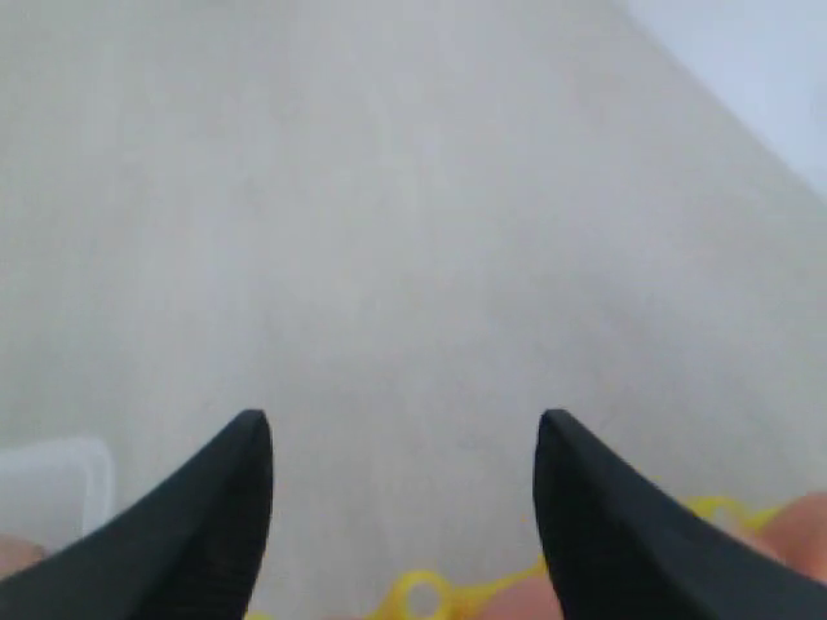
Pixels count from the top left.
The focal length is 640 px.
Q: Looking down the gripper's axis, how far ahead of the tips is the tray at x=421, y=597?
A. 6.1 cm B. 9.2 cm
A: A
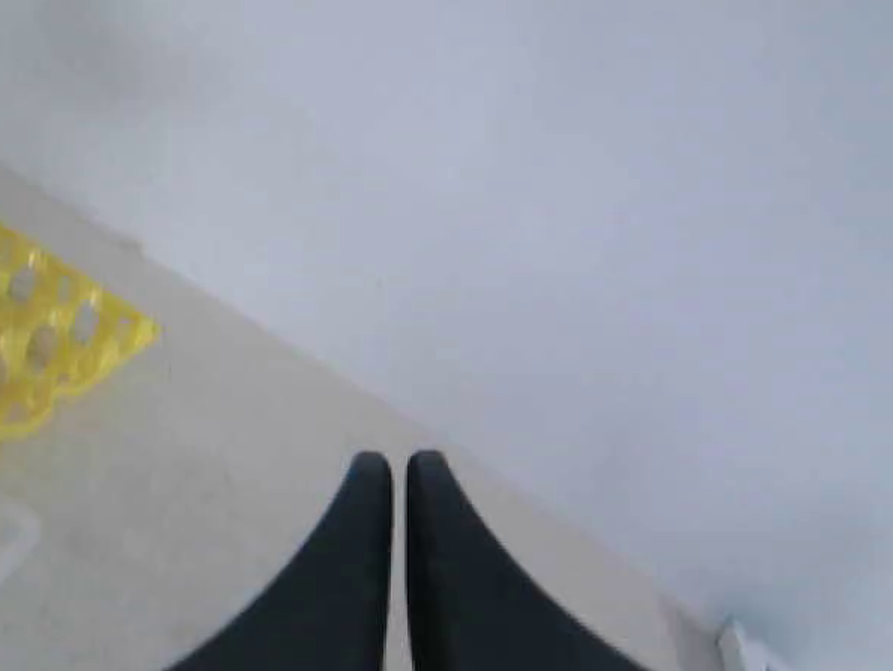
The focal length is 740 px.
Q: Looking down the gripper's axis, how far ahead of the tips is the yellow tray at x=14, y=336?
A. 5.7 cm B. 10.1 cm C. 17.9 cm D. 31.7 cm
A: D
